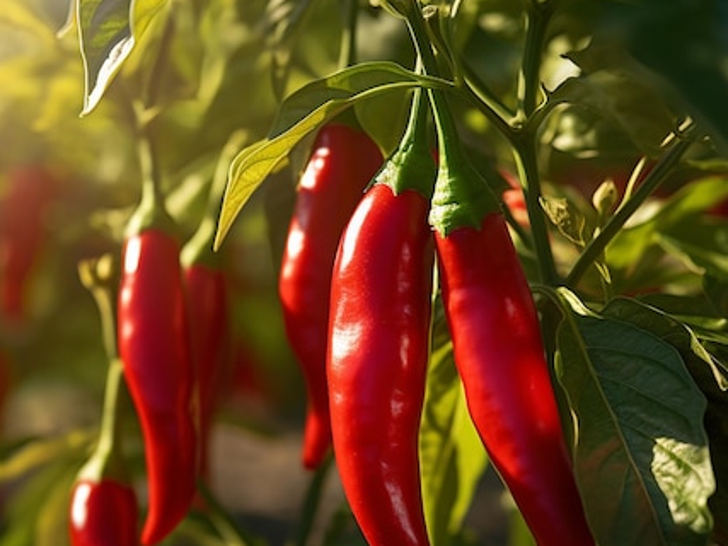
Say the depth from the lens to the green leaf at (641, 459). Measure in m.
The green leaf at (641, 459) sits about 0.436 m away.
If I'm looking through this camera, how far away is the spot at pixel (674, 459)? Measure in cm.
43.2 cm or so.
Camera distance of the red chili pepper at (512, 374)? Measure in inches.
Roughly 17.7 in.
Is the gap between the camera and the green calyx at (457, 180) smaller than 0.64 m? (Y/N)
Y
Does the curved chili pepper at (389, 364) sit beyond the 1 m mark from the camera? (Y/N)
N
